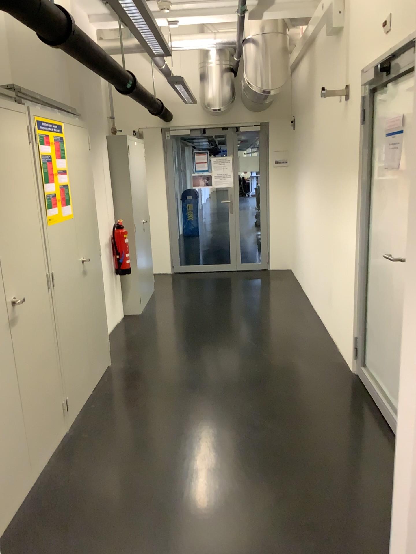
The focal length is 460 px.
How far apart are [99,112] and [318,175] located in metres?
2.12

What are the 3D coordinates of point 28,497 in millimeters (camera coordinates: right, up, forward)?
(-872, -1107, 2250)

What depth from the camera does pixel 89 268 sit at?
134 inches

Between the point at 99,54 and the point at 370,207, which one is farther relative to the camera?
the point at 370,207

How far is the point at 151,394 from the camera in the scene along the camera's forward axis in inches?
128

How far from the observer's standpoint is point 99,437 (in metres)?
2.74

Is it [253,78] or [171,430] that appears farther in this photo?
[253,78]

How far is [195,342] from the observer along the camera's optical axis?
4.20 meters

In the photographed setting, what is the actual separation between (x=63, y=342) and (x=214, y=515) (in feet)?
4.37

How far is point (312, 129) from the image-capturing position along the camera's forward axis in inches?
182

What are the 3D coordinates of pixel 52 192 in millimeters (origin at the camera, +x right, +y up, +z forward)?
(-907, 459, 2699)

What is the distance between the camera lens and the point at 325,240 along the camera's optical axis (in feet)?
14.0

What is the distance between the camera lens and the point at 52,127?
8.92 ft

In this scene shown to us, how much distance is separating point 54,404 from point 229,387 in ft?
4.06

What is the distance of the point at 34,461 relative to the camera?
237 cm

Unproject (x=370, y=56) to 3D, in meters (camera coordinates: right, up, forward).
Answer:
(0.94, 1.23, 2.64)

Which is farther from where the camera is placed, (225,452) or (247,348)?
(247,348)

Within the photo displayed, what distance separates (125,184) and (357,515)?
3.78 m

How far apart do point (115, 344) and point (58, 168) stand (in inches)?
73.9

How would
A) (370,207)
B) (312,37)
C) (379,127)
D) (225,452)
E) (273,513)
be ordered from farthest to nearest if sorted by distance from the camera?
(312,37), (370,207), (379,127), (225,452), (273,513)

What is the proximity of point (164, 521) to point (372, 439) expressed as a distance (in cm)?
125

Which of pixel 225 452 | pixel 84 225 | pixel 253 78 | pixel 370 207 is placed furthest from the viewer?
pixel 253 78

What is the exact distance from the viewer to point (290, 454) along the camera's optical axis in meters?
2.51
